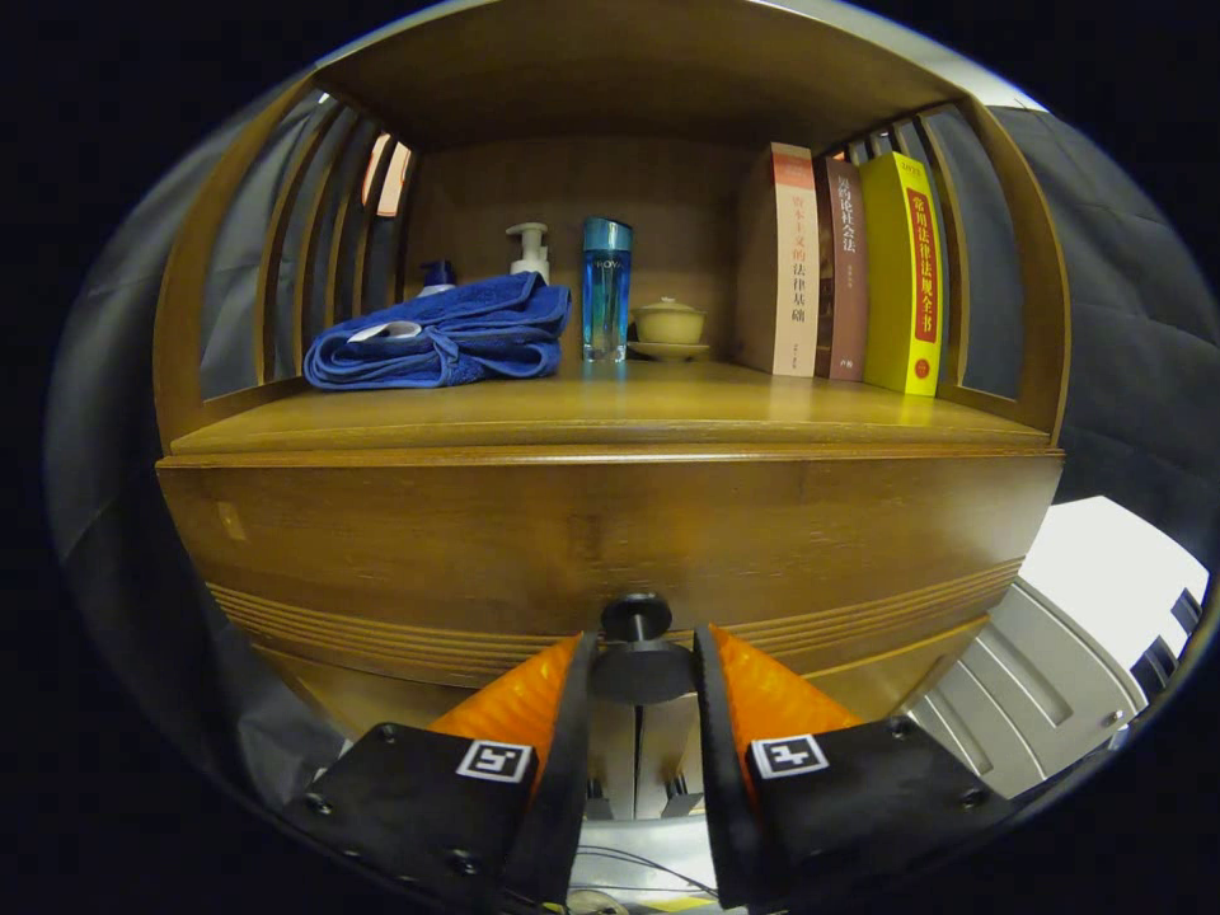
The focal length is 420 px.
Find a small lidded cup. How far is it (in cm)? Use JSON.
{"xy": [669, 320], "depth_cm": 40.8}
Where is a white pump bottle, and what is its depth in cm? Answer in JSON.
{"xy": [530, 250], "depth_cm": 40.4}
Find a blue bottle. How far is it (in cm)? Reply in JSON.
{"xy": [605, 287], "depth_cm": 41.0}
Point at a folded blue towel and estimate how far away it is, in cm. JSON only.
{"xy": [439, 337], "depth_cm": 22.3}
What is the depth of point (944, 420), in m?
0.190
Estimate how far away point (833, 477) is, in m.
0.159
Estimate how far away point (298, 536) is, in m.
0.143
